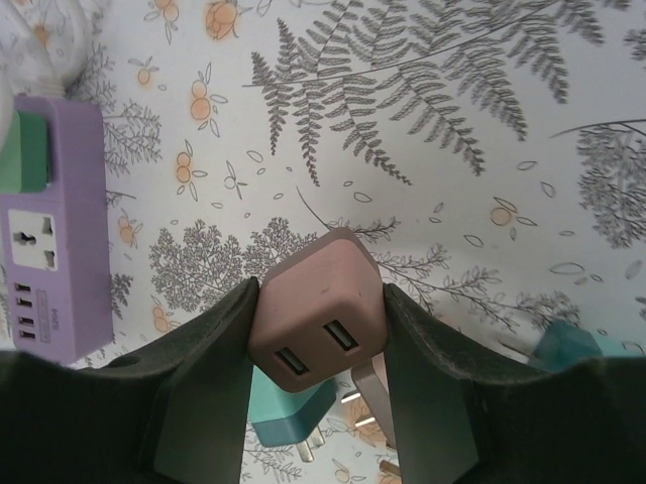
Distance of the counter at pixel (454, 202) from the lens? Reply in plain English.
Approximately 0.166 meters.
From the viewpoint of this shot, is the spot at (399, 126) under 0.33 meters away? (yes/no)
Yes
How much distance separates the camera from the spot at (336, 108)? Reply in plain English.
0.179 meters from the camera.
What is the distance between the camera and the green plug at pixel (25, 151)? Reply in plain English.
Around 0.197 meters.
please estimate depth for the teal plug at pixel (288, 413)
Reply in plain English.
About 0.168 meters.
Is a purple socket strip visible? (yes/no)
Yes
